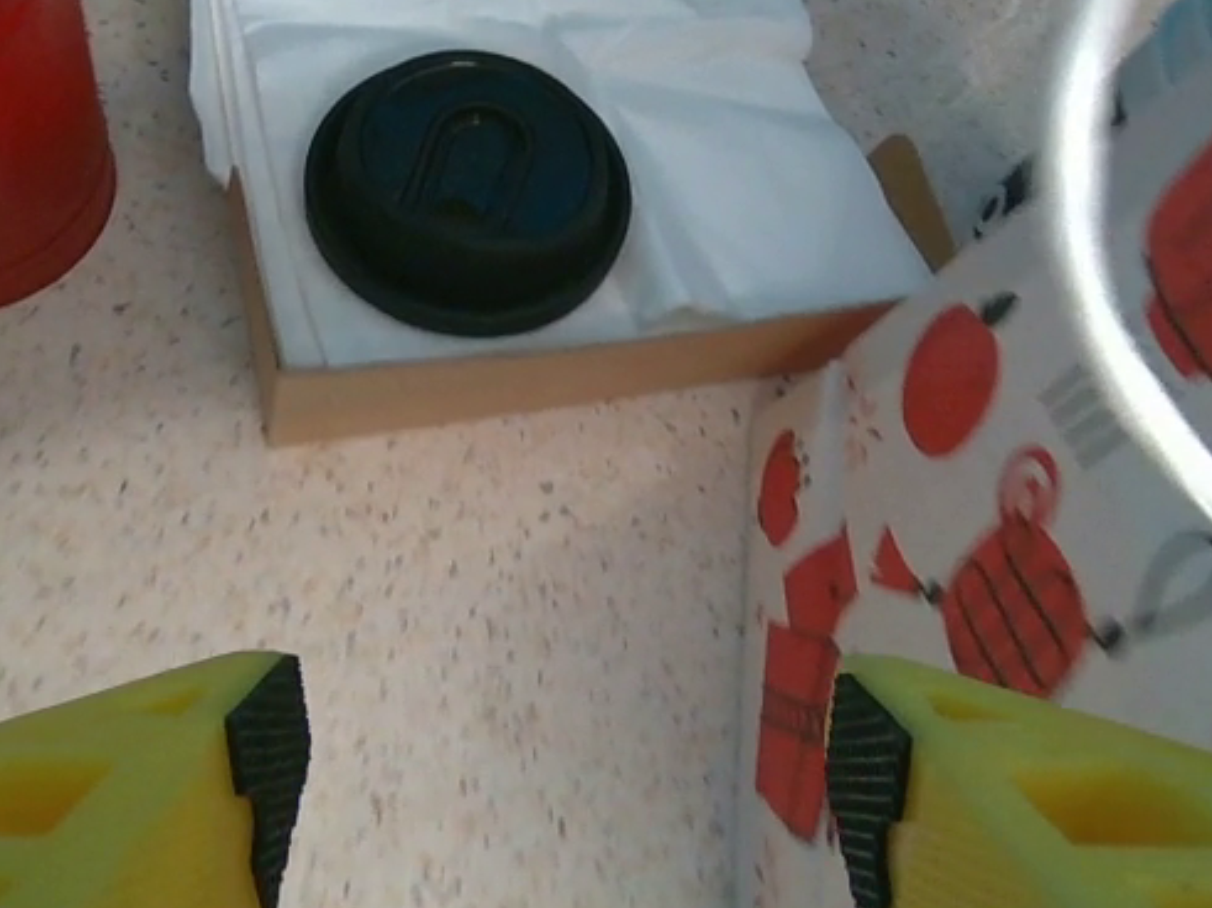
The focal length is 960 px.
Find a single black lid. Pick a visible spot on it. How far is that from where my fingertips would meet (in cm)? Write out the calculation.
Where the fingertips would meet: pixel (560, 704), depth ≈ 9.3 cm
Single black lid: pixel (467, 191), depth ≈ 25.2 cm
Forward = object depth − fingertip depth = 25.2 − 9.3 = 15.9 cm
Right of the fingertips ≈ -2.2 cm
Down from the fingertips ≈ -7.6 cm
Total distance = √(forward² + right² + down²) = √(15.9² + (-2.2)² + (-7.6)²) = 17.8 cm
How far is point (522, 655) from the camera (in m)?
0.27
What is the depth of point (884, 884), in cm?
7.9
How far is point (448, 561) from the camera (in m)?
0.27
